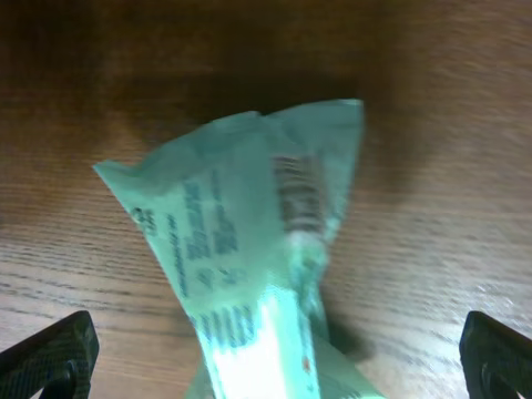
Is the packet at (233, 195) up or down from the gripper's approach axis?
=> up
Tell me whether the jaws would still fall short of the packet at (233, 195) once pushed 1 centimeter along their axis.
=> yep
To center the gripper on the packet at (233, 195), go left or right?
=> left
